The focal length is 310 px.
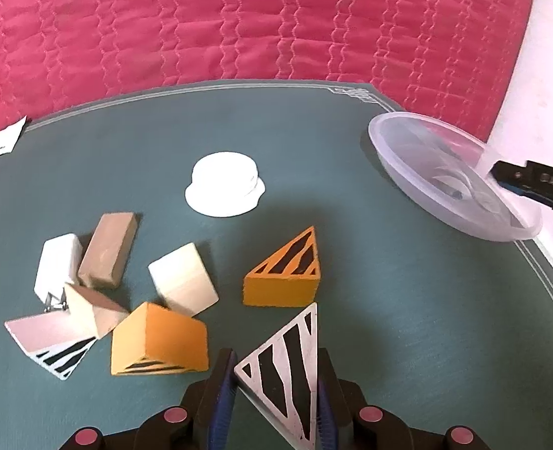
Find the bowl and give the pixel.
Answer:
(398, 152)

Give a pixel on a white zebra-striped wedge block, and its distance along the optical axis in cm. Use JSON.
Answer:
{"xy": [284, 377], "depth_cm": 8.9}

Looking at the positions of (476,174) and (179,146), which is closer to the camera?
(179,146)

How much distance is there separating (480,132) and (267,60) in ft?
2.164

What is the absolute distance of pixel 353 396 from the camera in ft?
0.264

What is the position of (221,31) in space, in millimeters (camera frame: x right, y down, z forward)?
(-90, -328, 433)

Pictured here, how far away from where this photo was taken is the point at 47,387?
12.1 cm

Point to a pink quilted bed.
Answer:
(200, 8)

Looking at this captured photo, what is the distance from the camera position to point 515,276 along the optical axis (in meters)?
0.223

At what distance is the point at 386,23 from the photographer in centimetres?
48.1

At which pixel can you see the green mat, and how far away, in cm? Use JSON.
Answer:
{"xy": [398, 325], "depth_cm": 17.7}

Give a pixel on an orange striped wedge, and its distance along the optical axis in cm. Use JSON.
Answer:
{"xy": [285, 271], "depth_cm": 16.2}

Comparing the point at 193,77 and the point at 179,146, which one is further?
the point at 193,77

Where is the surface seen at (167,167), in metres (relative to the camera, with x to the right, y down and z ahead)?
(-0.103, -0.057, 0.278)

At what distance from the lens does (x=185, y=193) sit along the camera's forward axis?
0.251 meters

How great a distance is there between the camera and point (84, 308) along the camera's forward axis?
0.438ft

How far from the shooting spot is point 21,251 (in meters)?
0.190

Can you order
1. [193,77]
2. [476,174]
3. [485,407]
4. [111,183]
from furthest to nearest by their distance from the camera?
[193,77] > [476,174] > [111,183] > [485,407]

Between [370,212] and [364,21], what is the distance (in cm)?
44.9

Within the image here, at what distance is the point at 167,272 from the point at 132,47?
1.418ft

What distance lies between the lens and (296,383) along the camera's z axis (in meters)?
0.088

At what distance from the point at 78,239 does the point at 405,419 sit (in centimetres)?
24.1
